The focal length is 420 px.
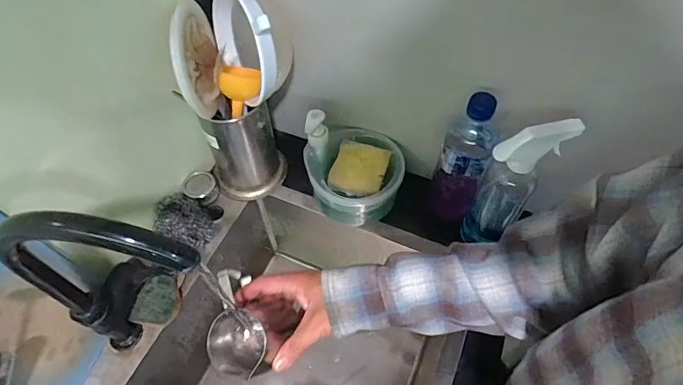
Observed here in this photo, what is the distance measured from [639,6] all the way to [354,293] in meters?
0.37

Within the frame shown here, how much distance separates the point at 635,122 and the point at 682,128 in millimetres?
43

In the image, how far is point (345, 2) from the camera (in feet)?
1.67

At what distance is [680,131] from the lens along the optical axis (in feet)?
1.54

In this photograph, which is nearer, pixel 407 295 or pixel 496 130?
pixel 407 295

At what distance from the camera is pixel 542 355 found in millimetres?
379

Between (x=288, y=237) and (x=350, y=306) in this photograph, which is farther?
(x=288, y=237)

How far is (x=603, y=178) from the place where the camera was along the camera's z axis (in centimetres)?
39.5

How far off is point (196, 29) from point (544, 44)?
40.7 centimetres

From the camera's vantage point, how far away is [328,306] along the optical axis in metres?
0.43

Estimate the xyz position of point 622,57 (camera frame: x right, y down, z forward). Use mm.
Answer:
(291, -140, 440)

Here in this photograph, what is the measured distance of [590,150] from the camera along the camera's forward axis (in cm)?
53.2

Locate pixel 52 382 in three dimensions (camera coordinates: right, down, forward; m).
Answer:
(-0.337, 0.221, 0.494)

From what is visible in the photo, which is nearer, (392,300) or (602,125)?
(392,300)

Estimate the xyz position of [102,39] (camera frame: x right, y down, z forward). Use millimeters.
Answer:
(-278, -178, 494)

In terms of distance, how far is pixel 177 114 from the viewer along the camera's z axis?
614 millimetres

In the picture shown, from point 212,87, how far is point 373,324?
13.97 inches

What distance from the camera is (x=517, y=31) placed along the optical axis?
1.499 feet

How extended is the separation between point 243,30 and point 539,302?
0.48 meters

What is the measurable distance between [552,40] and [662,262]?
0.851 feet

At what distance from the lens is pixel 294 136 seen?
760mm

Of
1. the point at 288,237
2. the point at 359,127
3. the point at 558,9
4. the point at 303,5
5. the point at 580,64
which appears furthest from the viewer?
the point at 288,237

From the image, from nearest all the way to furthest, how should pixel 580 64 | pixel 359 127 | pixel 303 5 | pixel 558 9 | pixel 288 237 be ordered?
pixel 558 9 → pixel 580 64 → pixel 303 5 → pixel 359 127 → pixel 288 237
